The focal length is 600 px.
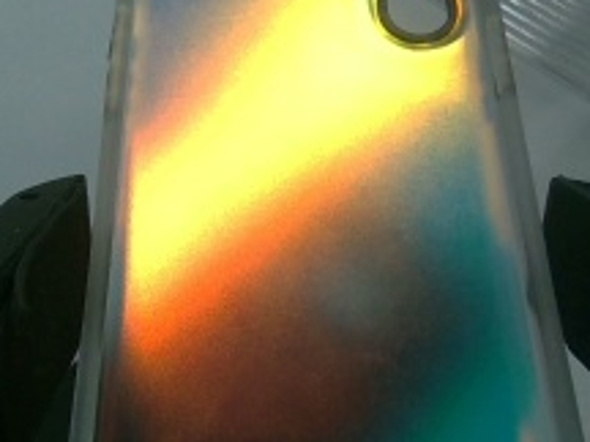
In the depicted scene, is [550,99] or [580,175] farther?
[550,99]

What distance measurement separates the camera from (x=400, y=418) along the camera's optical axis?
7.9 cm

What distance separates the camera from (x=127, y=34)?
0.10 m

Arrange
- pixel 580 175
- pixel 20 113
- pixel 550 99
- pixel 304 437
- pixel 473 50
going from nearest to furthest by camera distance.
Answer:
pixel 304 437, pixel 473 50, pixel 20 113, pixel 580 175, pixel 550 99

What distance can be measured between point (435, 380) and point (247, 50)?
0.06 meters

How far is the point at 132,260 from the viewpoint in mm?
85

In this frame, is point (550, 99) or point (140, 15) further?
point (550, 99)

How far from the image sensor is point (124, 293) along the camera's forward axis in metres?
0.08

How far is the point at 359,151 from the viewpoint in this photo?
0.302 ft

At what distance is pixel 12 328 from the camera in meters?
0.07

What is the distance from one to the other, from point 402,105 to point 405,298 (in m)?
0.03

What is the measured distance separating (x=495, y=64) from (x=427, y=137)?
1.8 centimetres

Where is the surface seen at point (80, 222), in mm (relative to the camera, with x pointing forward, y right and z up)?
(88, -33, 0)

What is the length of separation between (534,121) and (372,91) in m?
0.19

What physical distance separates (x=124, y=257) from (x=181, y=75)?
1.27 inches

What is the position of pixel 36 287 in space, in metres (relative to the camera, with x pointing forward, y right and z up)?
(0.073, -0.033, -0.008)

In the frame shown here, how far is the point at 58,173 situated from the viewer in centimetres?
20.1

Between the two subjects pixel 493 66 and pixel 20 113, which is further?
pixel 20 113

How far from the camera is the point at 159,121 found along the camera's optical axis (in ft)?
0.31

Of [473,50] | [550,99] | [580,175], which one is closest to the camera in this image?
[473,50]

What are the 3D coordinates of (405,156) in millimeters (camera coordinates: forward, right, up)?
(92, 17, 10)

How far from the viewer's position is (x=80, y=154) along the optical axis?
0.682 ft
